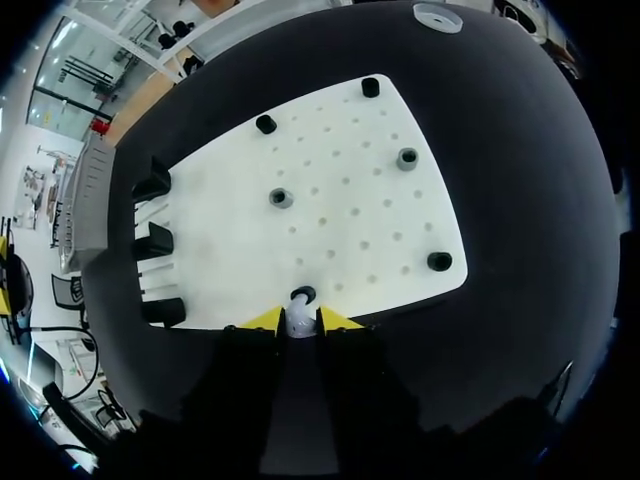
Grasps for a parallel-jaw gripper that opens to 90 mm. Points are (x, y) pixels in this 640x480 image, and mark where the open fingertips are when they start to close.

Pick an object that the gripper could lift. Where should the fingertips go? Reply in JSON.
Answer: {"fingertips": [[163, 287], [172, 331]]}

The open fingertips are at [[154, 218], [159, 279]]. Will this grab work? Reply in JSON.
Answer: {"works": true}

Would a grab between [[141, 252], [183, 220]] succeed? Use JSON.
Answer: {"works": true}

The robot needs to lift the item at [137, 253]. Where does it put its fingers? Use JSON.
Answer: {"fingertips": [[142, 264], [184, 237]]}

